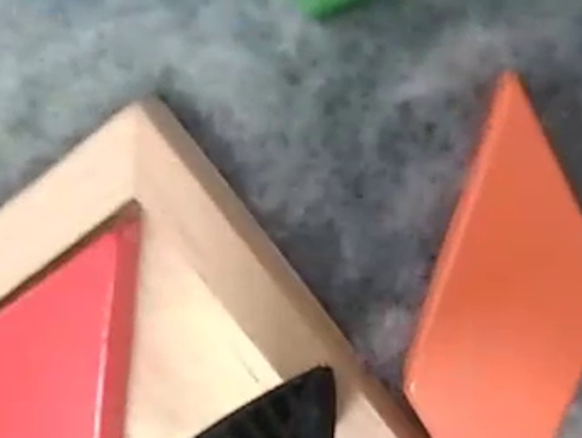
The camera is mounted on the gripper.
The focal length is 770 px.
- Compute the depth of the orange parallelogram @ (509, 322) in camera coordinates.
a) 372 millimeters
b) 200 millimeters
c) 108 millimeters
d) 58 millimeters
- c
- What is the depth value of point (162, 7)?
a) 180 millimeters
b) 114 millimeters
c) 450 millimeters
d) 285 millimeters
- b
- In this picture, how far from the camera is point (460, 317)?
a) 109 millimeters
b) 284 millimeters
c) 67 millimeters
d) 176 millimeters
- a
- Find the depth of point (278, 0).
a) 51 millimeters
b) 110 millimeters
- b
- Report the point-to-point distance between the orange parallelogram @ (509, 322) and point (276, 159).
a) 67 millimeters
b) 42 millimeters
- b
- Tell me the distance from the viewpoint to point (276, 159).
a) 116 millimeters
b) 170 millimeters
c) 247 millimeters
- a
- Say the depth of point (123, 67).
a) 379 millimeters
b) 66 millimeters
c) 212 millimeters
d) 118 millimeters
- d
